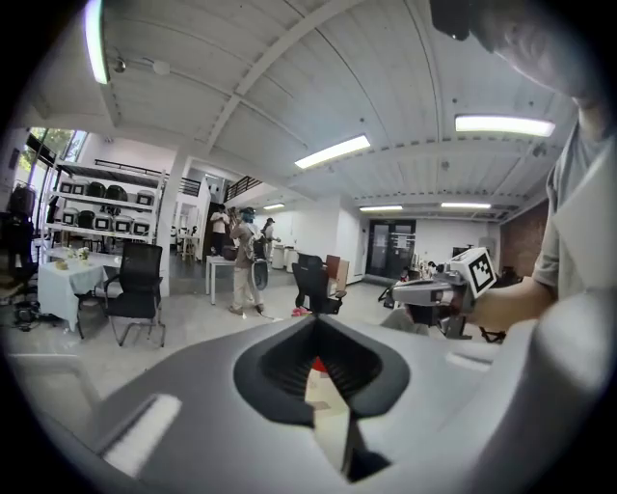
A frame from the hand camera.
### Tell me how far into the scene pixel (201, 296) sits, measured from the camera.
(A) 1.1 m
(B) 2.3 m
(B) 2.3 m

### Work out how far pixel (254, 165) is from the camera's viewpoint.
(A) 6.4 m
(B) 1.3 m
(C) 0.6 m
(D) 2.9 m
(D) 2.9 m

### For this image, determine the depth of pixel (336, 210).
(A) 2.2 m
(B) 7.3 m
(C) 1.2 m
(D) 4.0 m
(D) 4.0 m

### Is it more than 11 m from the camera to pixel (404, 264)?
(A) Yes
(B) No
(B) No

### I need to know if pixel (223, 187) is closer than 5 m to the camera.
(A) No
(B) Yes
(A) No

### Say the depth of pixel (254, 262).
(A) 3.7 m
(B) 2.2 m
(B) 2.2 m

